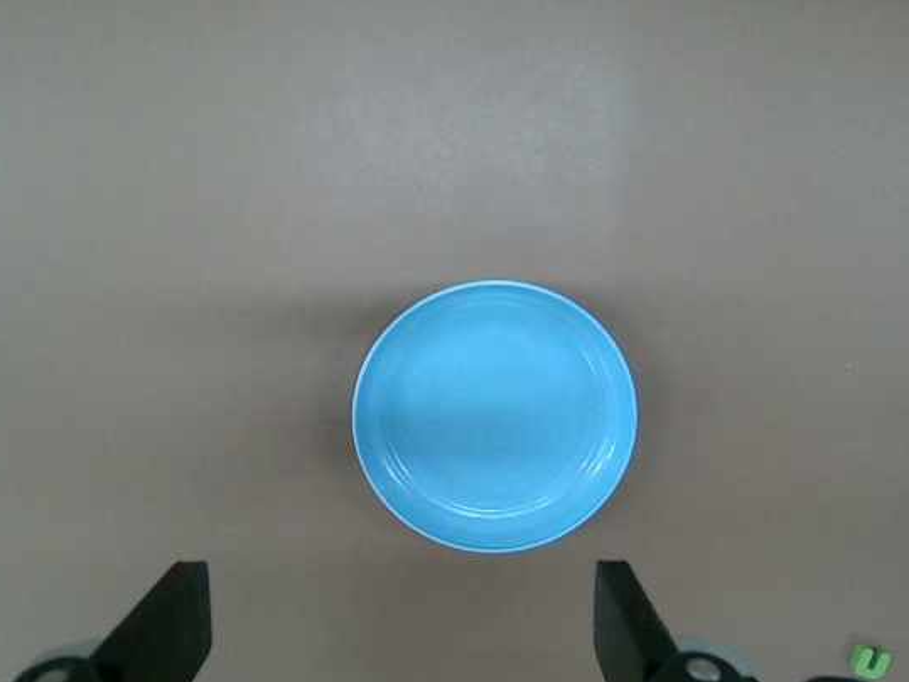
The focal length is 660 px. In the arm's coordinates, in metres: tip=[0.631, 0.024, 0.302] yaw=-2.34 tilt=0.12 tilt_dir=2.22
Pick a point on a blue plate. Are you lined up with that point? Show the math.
Blue plate: at (494, 416)
Where the gripper would land: (438, 329)
Error right in the image ≈ 0.041 m
Error up in the image ≈ -0.065 m
Image right, in the arm's axes = (cos(yaw), sin(yaw)) = (cos(-2.34), sin(-2.34)) = (-0.696, -0.718)
Image up, in the arm's axes = (-sin(yaw), cos(yaw)) = (0.718, -0.696)
Move = error right * image right + error up * image up = 0.041 * (-0.696, -0.718) + (-0.065) * (0.718, -0.696) = (-0.075, 0.016) m
New position = tip + move = (0.631, 0.024) + (-0.075, 0.016) = (0.556, 0.040) m
Length of the move = sqrt((-0.075)^2 + 0.016^2) = 0.077 m
Lined up (within 0.02 m)? 0.077 >= 0.02, so no
